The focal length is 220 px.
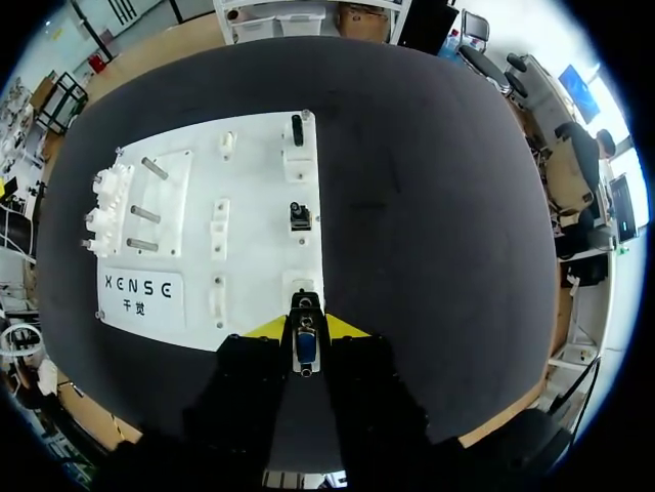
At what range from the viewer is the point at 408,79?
0.814 feet

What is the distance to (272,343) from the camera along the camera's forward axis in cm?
7.2

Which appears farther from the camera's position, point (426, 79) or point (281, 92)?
point (426, 79)

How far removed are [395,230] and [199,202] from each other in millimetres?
200

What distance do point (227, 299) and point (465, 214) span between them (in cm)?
27.4

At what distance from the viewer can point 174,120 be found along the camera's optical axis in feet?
0.727

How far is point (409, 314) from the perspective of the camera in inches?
7.63

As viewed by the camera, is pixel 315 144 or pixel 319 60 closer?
pixel 315 144

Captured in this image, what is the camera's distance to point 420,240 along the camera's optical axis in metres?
0.206

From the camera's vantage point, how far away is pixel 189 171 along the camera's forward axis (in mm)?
200

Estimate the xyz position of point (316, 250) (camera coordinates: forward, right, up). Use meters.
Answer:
(0.192, 0.001, -0.010)

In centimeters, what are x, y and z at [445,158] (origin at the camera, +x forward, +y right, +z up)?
(22.5, 16.4, 10.3)

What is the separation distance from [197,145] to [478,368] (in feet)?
1.462

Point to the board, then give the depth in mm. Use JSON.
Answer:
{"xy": [257, 257], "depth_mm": 189}

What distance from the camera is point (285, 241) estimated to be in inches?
7.58

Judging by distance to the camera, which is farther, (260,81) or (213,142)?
(260,81)

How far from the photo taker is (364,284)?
0.647 feet

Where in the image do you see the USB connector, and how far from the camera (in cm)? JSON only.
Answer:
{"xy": [305, 347], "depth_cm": 8.8}

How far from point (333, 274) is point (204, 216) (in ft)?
0.450
